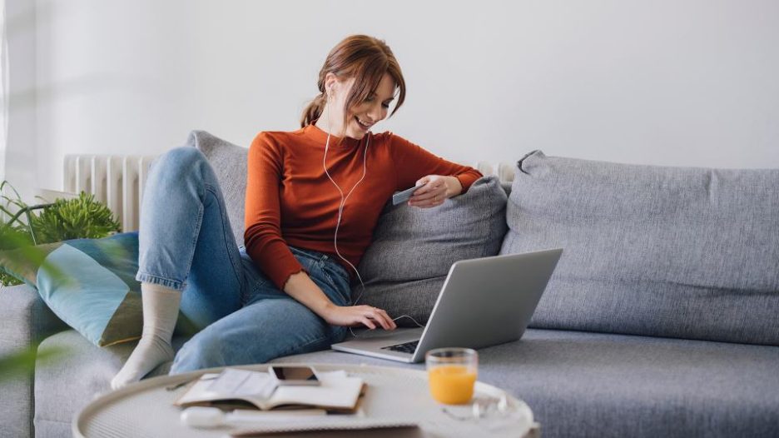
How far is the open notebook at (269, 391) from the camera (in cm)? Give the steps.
Endpoints: (188, 388), (363, 388)
Real span ≈ 23.0 cm
Span in pixels = 363 - 188 = 175 px
Focal length ≈ 800 px
Depth = focal length * real span / span in pixels = 800 * 23.0 / 175 = 105.1 cm
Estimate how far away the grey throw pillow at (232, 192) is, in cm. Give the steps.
Endpoints: (187, 137), (243, 244)
Real span ≈ 33.2 cm
Span in pixels = sqrt((243 - 187)^2 + (244 - 137)^2) = 121 px
Depth = focal length * real span / span in pixels = 800 * 33.2 / 121 = 219.5 cm
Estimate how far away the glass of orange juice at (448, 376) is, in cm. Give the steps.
Endpoints: (451, 347), (451, 405)
Real span ≈ 7.6 cm
Span in pixels = 405 - 347 = 58 px
Depth = focal length * real span / span in pixels = 800 * 7.6 / 58 = 104.8 cm
